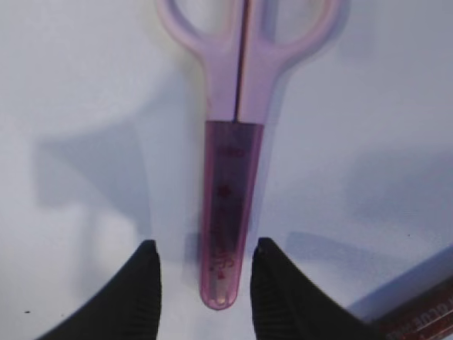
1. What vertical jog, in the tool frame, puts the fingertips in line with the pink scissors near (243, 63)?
up: 5.5 cm
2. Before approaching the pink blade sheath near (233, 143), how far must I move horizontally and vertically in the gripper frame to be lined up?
right: 0.9 cm, then up: 3.2 cm
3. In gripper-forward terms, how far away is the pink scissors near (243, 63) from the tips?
2.0 cm
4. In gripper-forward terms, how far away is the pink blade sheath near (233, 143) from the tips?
1.1 cm
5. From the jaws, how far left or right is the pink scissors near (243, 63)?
right: 1.2 cm
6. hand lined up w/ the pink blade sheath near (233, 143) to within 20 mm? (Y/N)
N
